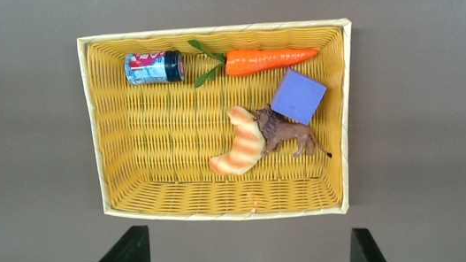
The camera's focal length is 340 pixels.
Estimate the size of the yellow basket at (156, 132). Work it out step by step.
Actual size ≈ 37.7 cm
Opposite edges: (92, 131), (347, 116)
Apparent size = √((347 - 92)² + (131 - 116)²) = 255 px
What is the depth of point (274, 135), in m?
0.53
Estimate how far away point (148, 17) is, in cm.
53.5
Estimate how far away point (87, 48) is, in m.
0.49
